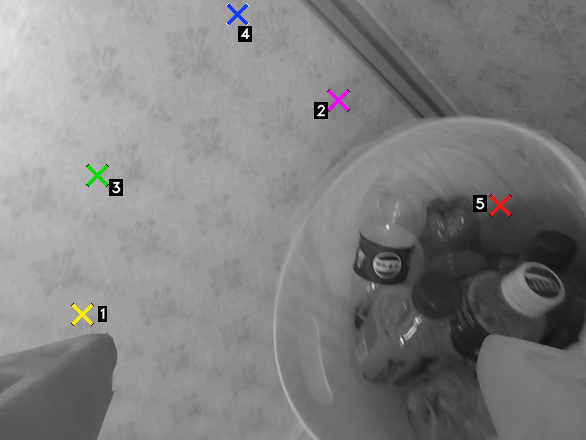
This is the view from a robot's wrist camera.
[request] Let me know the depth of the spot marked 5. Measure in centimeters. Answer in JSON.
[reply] {"estimate_cm": 35.6}
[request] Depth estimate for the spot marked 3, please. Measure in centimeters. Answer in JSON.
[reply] {"estimate_cm": 38.7}
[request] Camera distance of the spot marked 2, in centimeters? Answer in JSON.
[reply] {"estimate_cm": 46.2}
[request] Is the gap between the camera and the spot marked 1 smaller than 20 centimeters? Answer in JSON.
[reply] {"estimate": false}
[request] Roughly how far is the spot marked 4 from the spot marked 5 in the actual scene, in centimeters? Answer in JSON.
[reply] {"estimate_cm": 33.9}
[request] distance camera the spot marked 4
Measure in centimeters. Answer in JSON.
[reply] {"estimate_cm": 38.1}
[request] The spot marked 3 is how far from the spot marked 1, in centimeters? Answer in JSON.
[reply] {"estimate_cm": 17.5}
